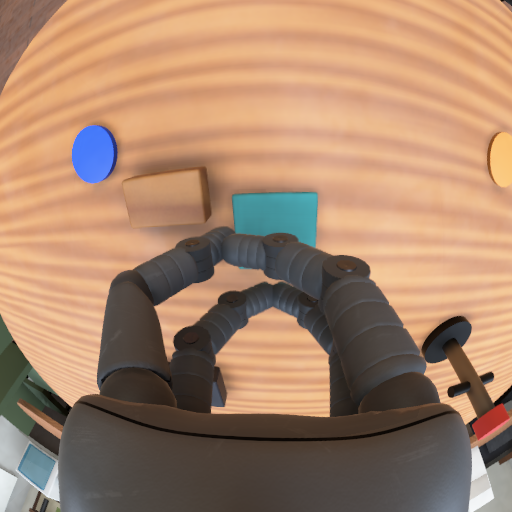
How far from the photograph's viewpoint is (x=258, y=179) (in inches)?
5.69

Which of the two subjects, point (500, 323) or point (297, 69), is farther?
point (500, 323)

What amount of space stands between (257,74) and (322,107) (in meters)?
0.044

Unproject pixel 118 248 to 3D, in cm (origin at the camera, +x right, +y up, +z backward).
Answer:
(-11.4, 0.6, -17.5)

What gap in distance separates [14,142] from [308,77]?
271 mm

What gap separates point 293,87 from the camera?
11.6 cm

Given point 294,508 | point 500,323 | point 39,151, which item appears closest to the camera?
point 294,508

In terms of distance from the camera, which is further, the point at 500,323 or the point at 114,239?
the point at 500,323

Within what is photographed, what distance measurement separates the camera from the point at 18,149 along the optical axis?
13.2 centimetres

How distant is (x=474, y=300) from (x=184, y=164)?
0.304 m

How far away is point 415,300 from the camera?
18.1 centimetres

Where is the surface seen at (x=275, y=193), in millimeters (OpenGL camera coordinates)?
(12, 39, -145)

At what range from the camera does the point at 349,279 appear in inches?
2.78

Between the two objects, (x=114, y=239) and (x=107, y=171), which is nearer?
(x=107, y=171)

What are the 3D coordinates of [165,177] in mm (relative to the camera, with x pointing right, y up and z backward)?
(-54, 46, -129)

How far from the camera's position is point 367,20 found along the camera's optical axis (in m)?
0.086

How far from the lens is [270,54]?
10.6 cm

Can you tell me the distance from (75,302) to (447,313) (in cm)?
40.3

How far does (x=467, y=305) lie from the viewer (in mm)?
181

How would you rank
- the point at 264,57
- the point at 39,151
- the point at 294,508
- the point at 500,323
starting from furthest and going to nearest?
the point at 500,323 > the point at 39,151 > the point at 264,57 > the point at 294,508

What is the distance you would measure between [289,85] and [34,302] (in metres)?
0.384

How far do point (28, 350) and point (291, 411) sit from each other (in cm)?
52.6

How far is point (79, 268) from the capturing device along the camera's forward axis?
0.619 ft
